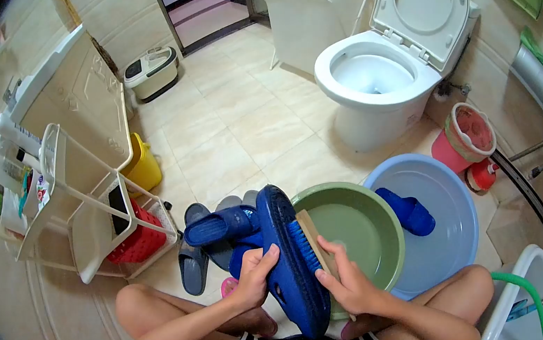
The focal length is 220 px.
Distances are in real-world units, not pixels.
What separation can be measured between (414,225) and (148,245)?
3.085 ft

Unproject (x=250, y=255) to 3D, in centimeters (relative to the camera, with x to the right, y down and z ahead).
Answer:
(-3.3, 12.7, 30.2)

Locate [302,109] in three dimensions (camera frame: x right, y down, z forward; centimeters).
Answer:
(14.7, -29.4, 100.3)

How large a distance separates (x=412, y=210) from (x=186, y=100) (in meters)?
1.24

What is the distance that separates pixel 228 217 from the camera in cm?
63.0

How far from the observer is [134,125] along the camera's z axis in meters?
1.07

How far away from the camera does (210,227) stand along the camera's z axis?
0.62 m

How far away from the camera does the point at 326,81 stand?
1.841ft

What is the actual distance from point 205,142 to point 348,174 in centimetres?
66.0

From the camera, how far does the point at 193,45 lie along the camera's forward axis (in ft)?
4.49

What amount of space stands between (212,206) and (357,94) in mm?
650

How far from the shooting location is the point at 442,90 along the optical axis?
0.69 m

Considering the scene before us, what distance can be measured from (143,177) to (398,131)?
117.4 centimetres

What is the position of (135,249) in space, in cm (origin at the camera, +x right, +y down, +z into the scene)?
(-47.9, 26.7, 60.2)

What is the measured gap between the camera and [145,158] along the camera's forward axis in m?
0.76

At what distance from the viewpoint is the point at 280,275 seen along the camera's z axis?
0.28m

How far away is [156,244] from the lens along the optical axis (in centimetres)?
71.0

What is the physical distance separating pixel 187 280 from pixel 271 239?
0.60 meters
